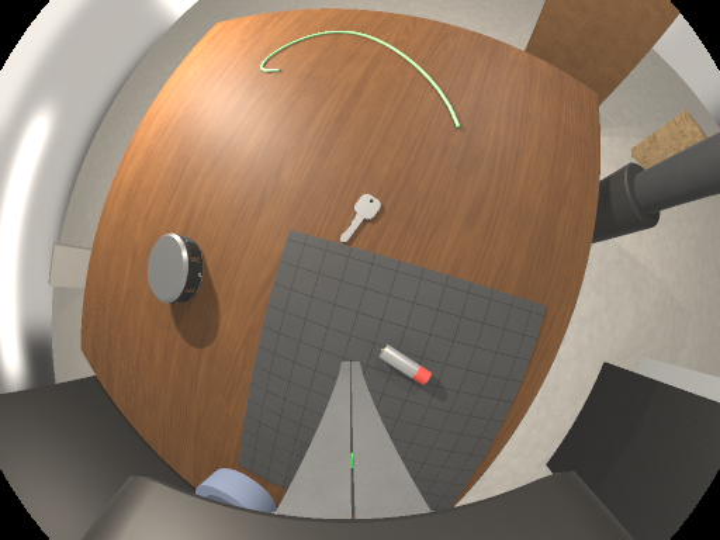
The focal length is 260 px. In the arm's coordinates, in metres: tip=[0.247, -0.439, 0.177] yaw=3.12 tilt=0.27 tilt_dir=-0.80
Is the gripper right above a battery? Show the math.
Battery: pixel (405, 364)
Going straight down, the gripper lands at: (367, 341)
Gap right in the image: about 0.036 m
Gap up in the image: about -0.019 m
Image right, in the arm's axes = (cos(yaw), sin(yaw)) = (cos(3.12), sin(3.12)) = (-1.000, 0.022)
Image up, in the arm's axes = (-sin(yaw), cos(yaw)) = (-0.022, -1.000)
Move = gap right * image right + gap up * image up = 0.036 * (-1.000, 0.022) + (-0.019) * (-0.022, -1.000) = (-0.036, 0.020) m
Target = tip + move = (0.247, -0.439) + (-0.036, 0.020) = (0.211, -0.419) m
Length of the move = sqrt((-0.036)^2 + 0.020^2) = 0.041 m
Lined up (within 0.02 m)? 0.041 >= 0.02, so no
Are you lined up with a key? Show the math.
Key: pixel (363, 213)
Going straight down, the gripper lands at: (367, 341)
Gap right in the image: about -0.004 m
Gap up in the image: about 0.122 m
Image right, in the arm's axes = (cos(yaw), sin(yaw)) = (cos(3.12), sin(3.12)) = (-1.000, 0.022)
Image up, in the arm's axes = (-sin(yaw), cos(yaw)) = (-0.022, -1.000)
Move = gap right * image right + gap up * image up = -0.004 * (-1.000, 0.022) + 0.122 * (-0.022, -1.000) = (0.001, -0.122) m
Target = tip + move = (0.247, -0.439) + (0.001, -0.122) = (0.248, -0.561) m
Length of the move = sqrt(0.001^2 + (-0.122)^2) = 0.122 m
Lined up (within 0.02 m)? 0.122 >= 0.02, so no
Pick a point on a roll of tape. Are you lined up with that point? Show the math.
Roll of tape: pixel (236, 491)
Going straight down, the gripper lands at: (367, 341)
Gap right in the image: about -0.160 m
Gap up in the image: about -0.218 m
Image right, in the arm's axes = (cos(yaw), sin(yaw)) = (cos(3.12), sin(3.12)) = (-1.000, 0.022)
Image up, in the arm's axes = (-sin(yaw), cos(yaw)) = (-0.022, -1.000)
Move = gap right * image right + gap up * image up = -0.160 * (-1.000, 0.022) + (-0.218) * (-0.022, -1.000) = (0.165, 0.214) m
Target = tip + move = (0.247, -0.439) + (0.165, 0.214) = (0.412, -0.225) m
Length of the move = sqrt(0.165^2 + 0.214^2) = 0.270 m
Lined up (within 0.02 m)? 0.270 >= 0.02, so no
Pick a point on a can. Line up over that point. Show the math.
Can: pixel (175, 269)
Going straight down, the gripper lands at: (367, 341)
Gap right in the image: about -0.216 m
Gap up in the image: about 0.067 m
Image right, in the arm's axes = (cos(yaw), sin(yaw)) = (cos(3.12), sin(3.12)) = (-1.000, 0.022)
Image up, in the arm's axes = (-sin(yaw), cos(yaw)) = (-0.022, -1.000)
Move = gap right * image right + gap up * image up = -0.216 * (-1.000, 0.022) + 0.067 * (-0.022, -1.000) = (0.215, -0.072) m
Target = tip + move = (0.247, -0.439) + (0.215, -0.072) = (0.462, -0.511) m
Length of the move = sqrt(0.215^2 + (-0.072)^2) = 0.227 m
Lined up before the move (within 0.02 m)? 0.227 >= 0.02, so no
